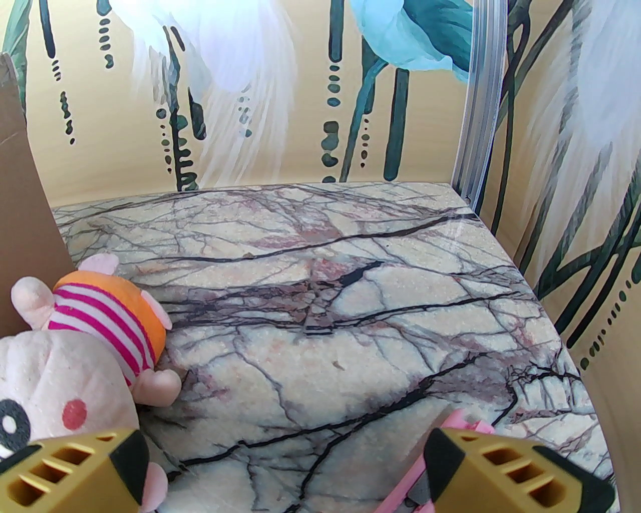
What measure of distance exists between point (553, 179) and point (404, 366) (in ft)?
0.904

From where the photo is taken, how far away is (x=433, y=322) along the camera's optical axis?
24.0cm

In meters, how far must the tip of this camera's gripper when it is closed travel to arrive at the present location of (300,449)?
0.101

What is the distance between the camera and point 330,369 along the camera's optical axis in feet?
0.700

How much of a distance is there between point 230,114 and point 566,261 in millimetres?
431

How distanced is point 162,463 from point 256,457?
57 mm

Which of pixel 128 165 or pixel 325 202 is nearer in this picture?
pixel 325 202

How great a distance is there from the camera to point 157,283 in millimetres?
281

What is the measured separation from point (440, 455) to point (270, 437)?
0.124 meters

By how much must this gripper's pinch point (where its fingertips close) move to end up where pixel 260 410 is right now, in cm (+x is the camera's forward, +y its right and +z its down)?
(10.1, -1.9, 4.3)

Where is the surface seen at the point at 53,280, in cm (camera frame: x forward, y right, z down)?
(20.6, -17.7, 1.6)

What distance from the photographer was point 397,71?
0.356 metres

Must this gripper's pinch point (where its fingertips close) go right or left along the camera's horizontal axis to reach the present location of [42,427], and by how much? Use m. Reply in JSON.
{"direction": "left", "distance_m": 0.096}

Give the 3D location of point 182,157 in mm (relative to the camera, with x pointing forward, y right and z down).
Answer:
(417, -141, -135)

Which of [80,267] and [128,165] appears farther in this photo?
[128,165]

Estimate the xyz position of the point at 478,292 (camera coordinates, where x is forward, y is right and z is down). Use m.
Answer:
(0.262, 0.169, 0.029)

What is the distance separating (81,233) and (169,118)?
0.181 meters

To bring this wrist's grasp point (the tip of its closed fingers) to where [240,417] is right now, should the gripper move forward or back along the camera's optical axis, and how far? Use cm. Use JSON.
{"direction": "forward", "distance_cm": 9.7}

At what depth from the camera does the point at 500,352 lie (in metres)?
0.211

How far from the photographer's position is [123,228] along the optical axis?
0.353m

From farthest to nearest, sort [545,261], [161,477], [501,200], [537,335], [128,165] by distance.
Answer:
[128,165], [501,200], [545,261], [537,335], [161,477]

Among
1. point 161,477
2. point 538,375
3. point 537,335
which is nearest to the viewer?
point 161,477

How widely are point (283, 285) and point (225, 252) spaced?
0.231ft

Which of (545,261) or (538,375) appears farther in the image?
(545,261)

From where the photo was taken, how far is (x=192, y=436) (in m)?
0.176

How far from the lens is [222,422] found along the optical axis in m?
0.185

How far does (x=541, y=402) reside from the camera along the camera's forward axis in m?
0.171
